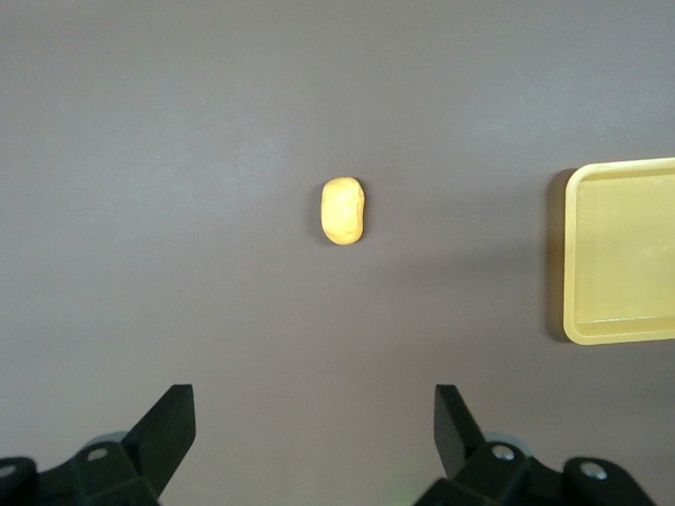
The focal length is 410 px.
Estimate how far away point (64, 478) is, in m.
0.101
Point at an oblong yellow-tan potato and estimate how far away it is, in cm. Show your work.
Pixel: (343, 199)
Opposite edges: (342, 177), (342, 245)
Size in the image = 245 − 177 = 68 px
Physical size ≈ 9.3 cm
Depth = focal length × physical size ÷ size in the image = 410 × 9.3 ÷ 68 = 56.1 cm
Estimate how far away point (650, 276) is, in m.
0.604
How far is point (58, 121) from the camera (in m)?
0.584
